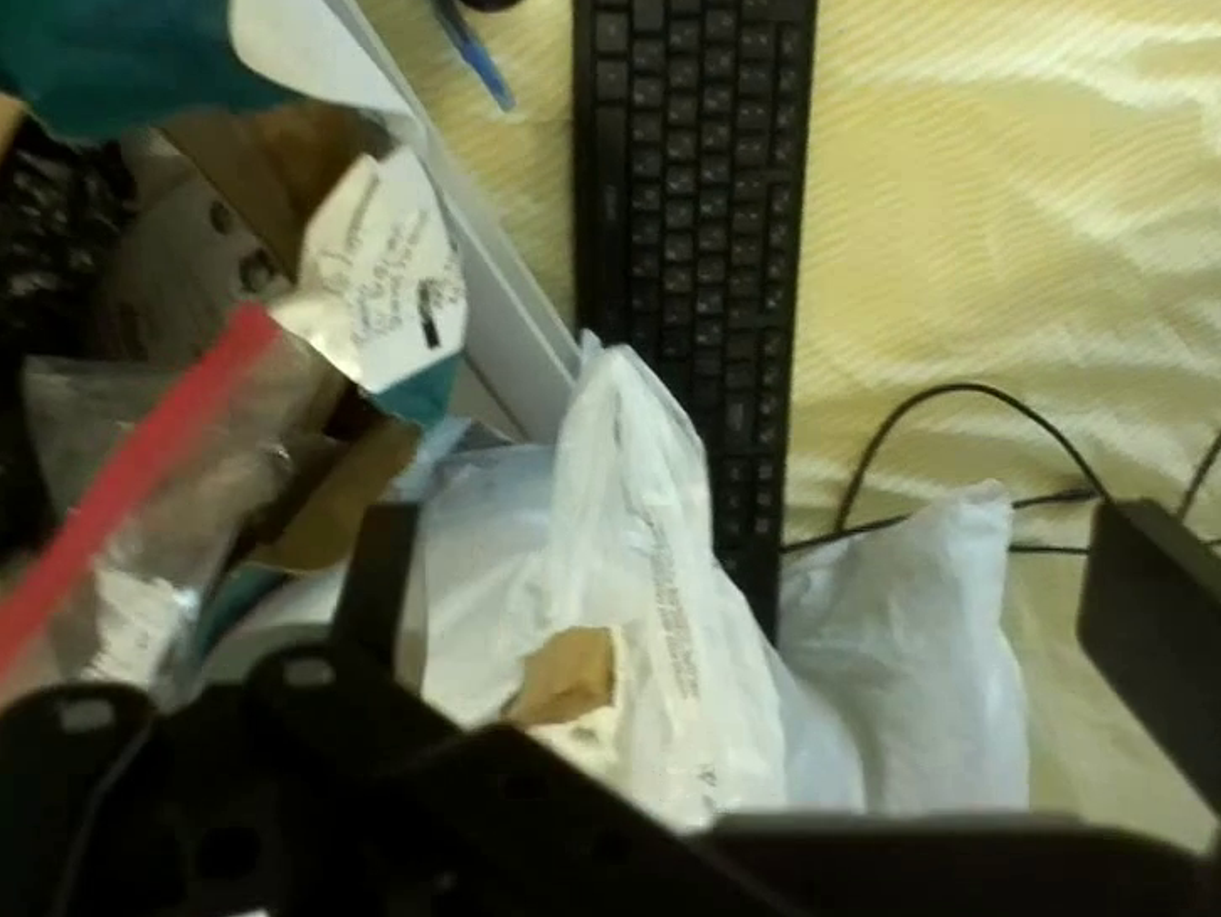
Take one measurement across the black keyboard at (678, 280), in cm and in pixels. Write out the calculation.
Real size ≈ 13.0 cm
Opposite edges: (577, 280), (796, 280)
Size in pixels = 796 − 577 = 219 px
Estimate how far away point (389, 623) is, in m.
0.126
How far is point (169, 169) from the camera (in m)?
0.392
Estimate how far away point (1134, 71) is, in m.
0.737
